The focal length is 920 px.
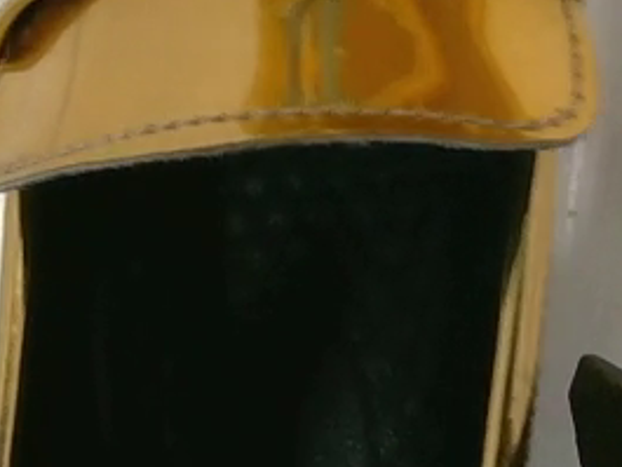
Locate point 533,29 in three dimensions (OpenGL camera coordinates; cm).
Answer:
(2.7, 2.5, -11.2)

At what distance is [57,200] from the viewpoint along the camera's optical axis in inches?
5.09

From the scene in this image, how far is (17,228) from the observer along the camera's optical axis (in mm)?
129

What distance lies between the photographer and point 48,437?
130mm

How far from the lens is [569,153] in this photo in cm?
17.1

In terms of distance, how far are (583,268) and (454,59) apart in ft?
0.268

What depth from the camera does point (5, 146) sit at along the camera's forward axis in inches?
4.78

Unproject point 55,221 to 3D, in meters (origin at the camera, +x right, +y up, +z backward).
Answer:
(-0.036, 0.002, -0.130)

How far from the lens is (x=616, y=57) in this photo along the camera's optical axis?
0.548 feet

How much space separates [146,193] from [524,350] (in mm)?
58

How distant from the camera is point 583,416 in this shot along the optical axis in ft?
0.464

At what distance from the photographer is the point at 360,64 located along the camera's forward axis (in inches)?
4.02

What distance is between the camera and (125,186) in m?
0.133

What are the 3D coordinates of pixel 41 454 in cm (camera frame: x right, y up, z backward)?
(-3.8, -3.1, -13.0)
